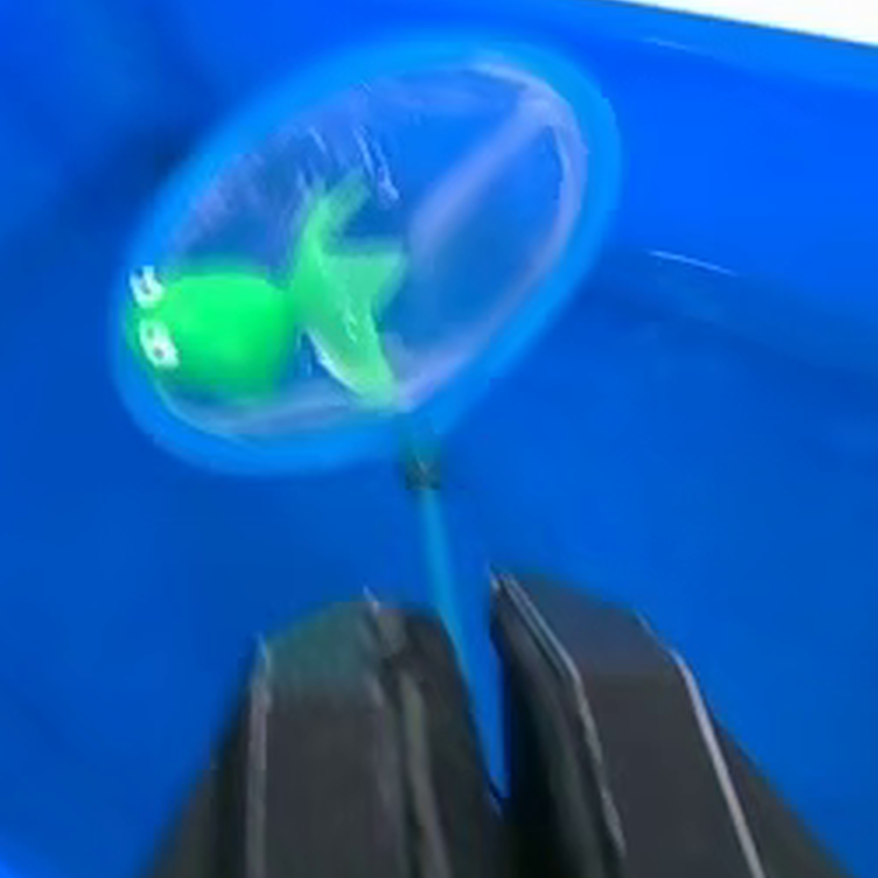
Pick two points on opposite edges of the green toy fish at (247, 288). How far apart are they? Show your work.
Real span ≈ 3.8 cm
Opposite edges: (131, 286), (394, 292)
Apparent span = √((394 − 131)² + (292 − 286)²) = 263 px
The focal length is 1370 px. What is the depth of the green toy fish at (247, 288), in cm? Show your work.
Distance from the camera = focal length × real span ÷ apparent span = 1370 × 3.8 ÷ 263 = 19.8 cm
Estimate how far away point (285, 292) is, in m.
0.194
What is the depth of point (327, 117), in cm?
20.0
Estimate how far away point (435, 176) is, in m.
0.192
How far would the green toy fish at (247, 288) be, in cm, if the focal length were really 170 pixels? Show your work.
Distance from the camera = focal length × real span ÷ apparent span = 170 × 3.8 ÷ 263 = 2.5 cm
